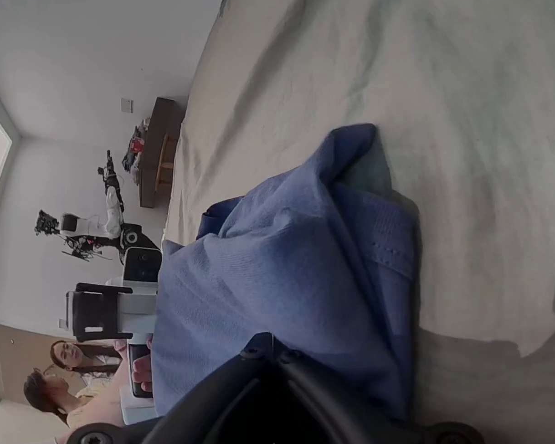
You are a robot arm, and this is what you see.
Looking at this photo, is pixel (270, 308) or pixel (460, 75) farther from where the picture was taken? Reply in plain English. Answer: Farther: pixel (270, 308)
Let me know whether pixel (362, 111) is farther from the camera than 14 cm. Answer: no
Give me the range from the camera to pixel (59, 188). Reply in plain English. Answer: About 195.8 cm.
